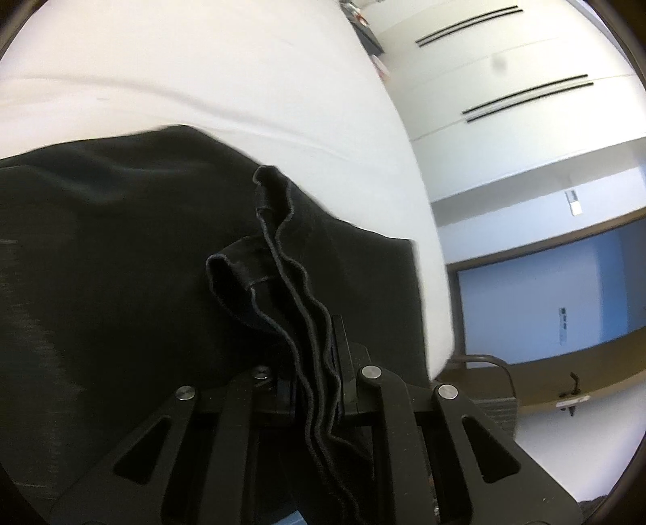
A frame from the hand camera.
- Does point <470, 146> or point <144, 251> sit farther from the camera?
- Point <470, 146>.
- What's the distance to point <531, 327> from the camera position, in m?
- Around 1.20 metres.
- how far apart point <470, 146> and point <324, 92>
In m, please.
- Approximately 1.36 metres.
